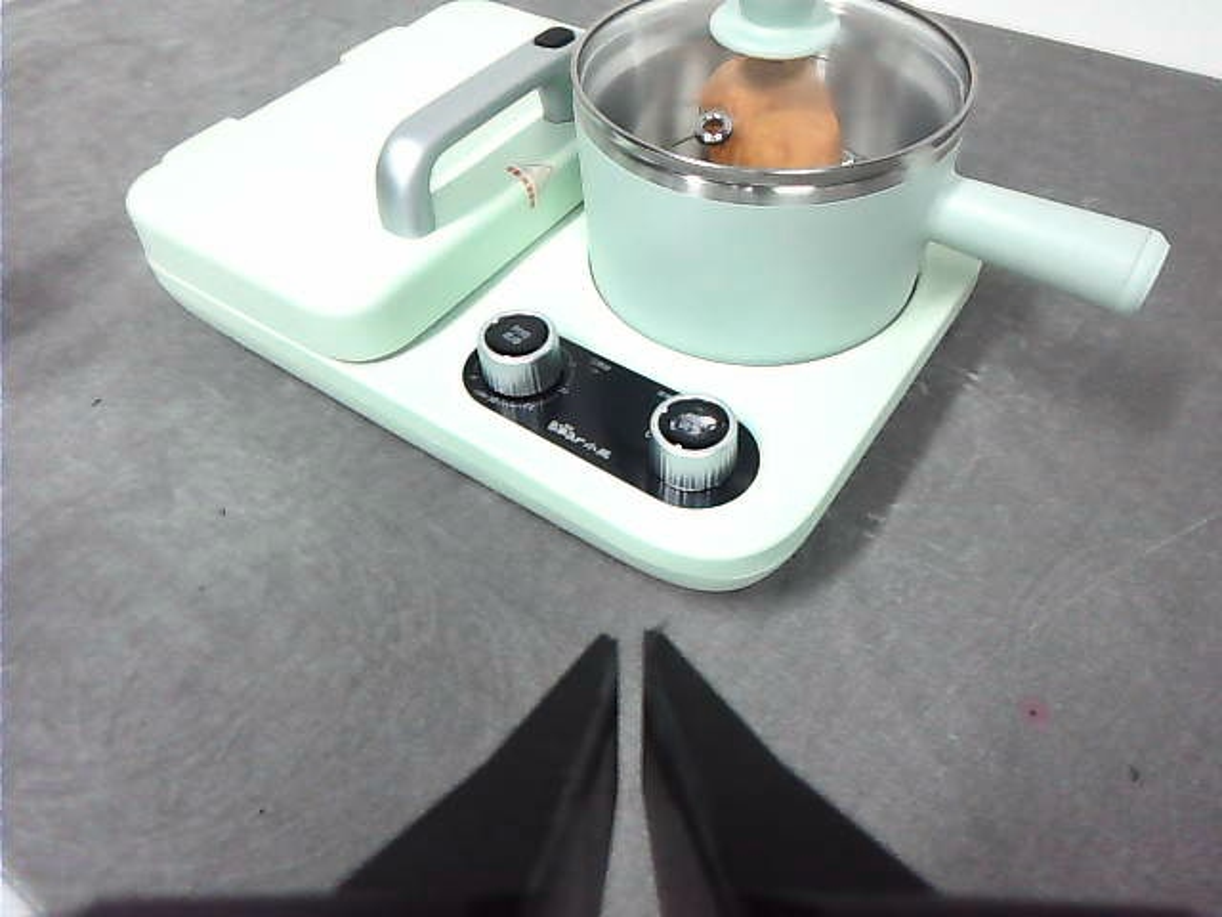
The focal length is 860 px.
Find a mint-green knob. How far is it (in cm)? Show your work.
Position in the image: (774, 29)
Edges: (711, 29), (837, 29)
Apparent size = 837 - 711 = 126 px
Real size: about 4.8 cm
Distance from the camera = focal length * real size / apparent size = 860 * 4.8 / 126 = 32.8 cm
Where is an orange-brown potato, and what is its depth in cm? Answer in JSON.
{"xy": [774, 100], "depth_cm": 34.2}
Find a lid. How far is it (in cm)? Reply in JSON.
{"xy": [892, 75], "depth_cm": 37.1}
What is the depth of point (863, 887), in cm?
6.7
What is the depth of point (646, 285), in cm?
35.4
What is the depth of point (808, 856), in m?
0.070
